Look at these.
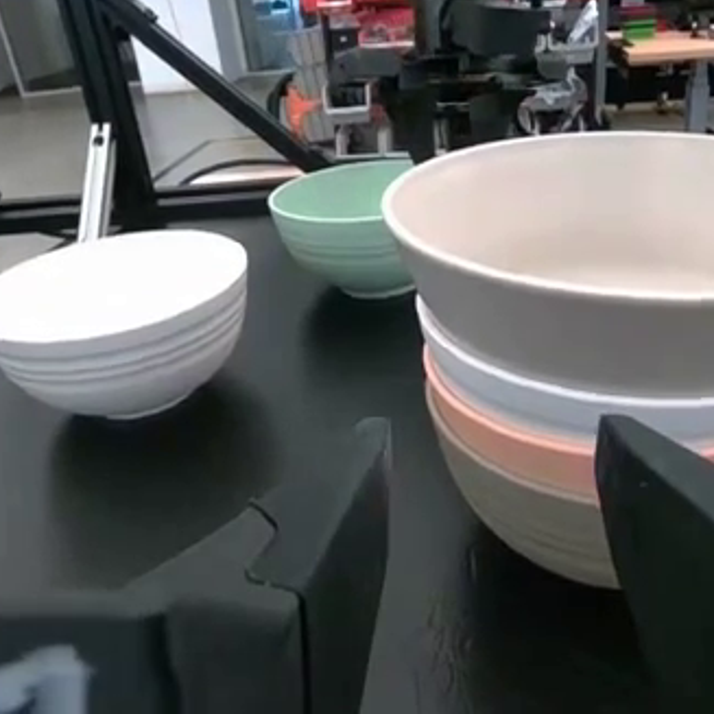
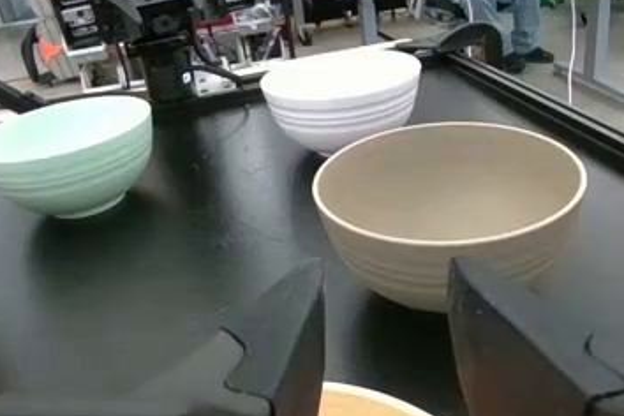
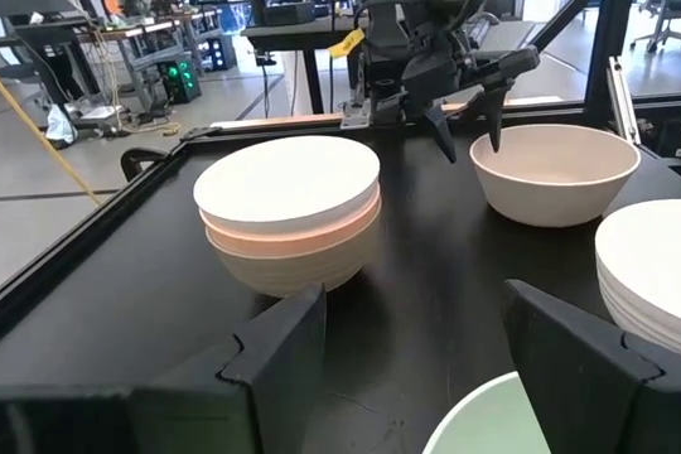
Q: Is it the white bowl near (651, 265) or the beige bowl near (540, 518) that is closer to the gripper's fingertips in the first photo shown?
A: The beige bowl
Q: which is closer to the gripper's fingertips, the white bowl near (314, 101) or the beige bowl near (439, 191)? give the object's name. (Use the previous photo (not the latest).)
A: The beige bowl
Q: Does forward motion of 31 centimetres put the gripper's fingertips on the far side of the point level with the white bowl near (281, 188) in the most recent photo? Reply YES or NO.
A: YES
